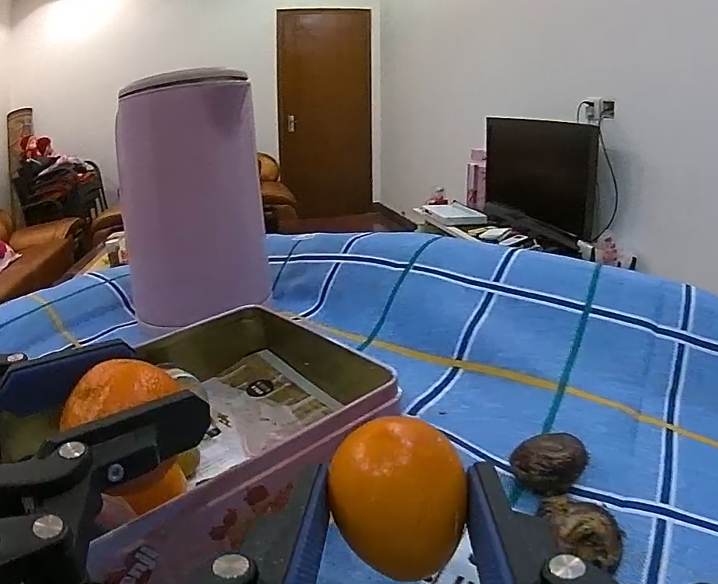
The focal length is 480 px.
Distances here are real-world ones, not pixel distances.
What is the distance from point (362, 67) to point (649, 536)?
457.1cm

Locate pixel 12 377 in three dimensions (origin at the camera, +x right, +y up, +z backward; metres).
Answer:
(-0.120, -0.024, -0.130)

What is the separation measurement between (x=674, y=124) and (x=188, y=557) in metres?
1.693

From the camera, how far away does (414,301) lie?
0.385 m

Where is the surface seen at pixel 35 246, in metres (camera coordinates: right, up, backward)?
(-2.232, 0.385, -2.733)

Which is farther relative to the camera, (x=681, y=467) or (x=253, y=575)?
(x=681, y=467)

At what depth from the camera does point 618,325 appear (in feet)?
1.021

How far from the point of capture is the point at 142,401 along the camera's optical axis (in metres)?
0.133

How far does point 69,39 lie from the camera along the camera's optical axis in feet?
11.059

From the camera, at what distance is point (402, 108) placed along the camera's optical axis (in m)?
3.672

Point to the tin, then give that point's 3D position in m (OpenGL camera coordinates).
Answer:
(232, 516), at (-0.053, -0.089, -0.172)

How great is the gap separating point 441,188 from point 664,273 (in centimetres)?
192.8

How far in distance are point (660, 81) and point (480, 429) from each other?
161.1 centimetres

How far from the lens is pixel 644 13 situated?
125.9cm

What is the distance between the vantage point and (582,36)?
1.608m

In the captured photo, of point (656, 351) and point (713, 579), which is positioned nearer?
point (713, 579)

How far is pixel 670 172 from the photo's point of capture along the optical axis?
1310mm

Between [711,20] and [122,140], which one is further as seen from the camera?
[711,20]
